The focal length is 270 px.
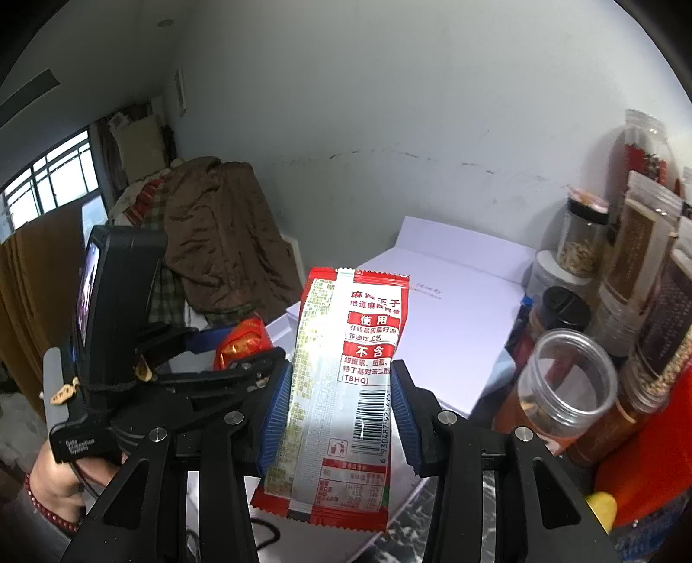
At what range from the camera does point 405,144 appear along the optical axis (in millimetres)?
380

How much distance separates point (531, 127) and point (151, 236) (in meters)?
0.386

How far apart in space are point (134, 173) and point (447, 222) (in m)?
3.059

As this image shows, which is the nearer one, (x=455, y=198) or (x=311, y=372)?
(x=311, y=372)

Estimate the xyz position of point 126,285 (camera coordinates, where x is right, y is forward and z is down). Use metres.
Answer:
(-0.085, 0.080, -0.004)

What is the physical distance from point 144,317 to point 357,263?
0.571 metres

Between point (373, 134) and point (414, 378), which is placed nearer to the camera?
point (414, 378)

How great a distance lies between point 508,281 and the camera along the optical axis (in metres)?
0.316

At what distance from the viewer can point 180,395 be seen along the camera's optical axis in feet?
0.373

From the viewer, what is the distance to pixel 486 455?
0.061 m

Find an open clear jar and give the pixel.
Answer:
(562, 386)

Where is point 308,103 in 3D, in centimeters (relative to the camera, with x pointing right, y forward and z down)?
(-7.6, 48.9, -43.7)

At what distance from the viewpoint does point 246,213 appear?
0.726m

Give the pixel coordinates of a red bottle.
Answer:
[640,468]

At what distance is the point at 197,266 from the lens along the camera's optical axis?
639 millimetres

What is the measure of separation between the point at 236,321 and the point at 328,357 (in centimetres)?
67.9

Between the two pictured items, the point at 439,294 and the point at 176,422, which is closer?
the point at 176,422

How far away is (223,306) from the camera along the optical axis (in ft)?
2.307

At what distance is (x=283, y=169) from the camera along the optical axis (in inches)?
27.42
